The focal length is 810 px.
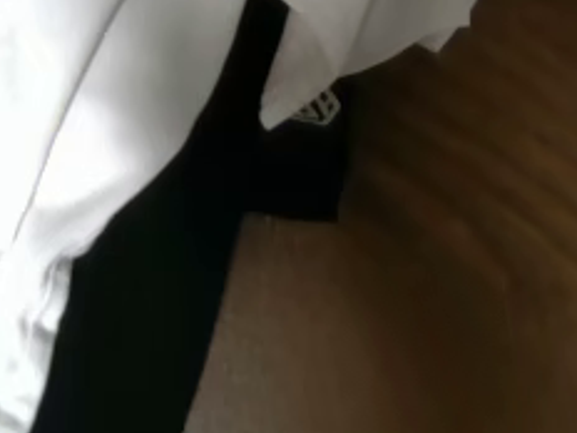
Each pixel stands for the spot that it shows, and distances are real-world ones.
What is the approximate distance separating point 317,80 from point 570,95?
0.090 m

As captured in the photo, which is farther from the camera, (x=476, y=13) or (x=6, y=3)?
(x=476, y=13)

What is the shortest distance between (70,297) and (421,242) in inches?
4.18

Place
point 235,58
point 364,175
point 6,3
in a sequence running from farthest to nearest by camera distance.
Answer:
1. point 364,175
2. point 235,58
3. point 6,3

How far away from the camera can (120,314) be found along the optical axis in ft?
0.773

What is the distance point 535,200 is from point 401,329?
0.198ft

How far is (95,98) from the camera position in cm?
21.9

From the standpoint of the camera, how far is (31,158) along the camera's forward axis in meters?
0.221

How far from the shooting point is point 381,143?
253mm

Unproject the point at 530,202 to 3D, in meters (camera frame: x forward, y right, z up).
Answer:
(0.256, 0.079, 0.004)

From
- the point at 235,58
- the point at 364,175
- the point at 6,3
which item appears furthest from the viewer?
the point at 364,175

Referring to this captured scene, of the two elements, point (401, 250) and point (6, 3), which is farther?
point (401, 250)

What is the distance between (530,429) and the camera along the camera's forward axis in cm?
25.3

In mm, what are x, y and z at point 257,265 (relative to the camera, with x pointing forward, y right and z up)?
(248, -9, -15)

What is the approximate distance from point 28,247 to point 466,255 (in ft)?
0.429

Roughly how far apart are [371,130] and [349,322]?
0.060 metres

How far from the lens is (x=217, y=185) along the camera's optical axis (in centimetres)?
23.7

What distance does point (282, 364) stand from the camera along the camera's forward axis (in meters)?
0.248

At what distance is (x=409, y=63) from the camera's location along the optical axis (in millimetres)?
254

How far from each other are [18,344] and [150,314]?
1.46 inches

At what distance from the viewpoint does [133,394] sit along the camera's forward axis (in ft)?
0.782

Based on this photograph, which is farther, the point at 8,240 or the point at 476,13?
the point at 476,13

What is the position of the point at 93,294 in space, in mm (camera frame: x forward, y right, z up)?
(234, -55, -22)
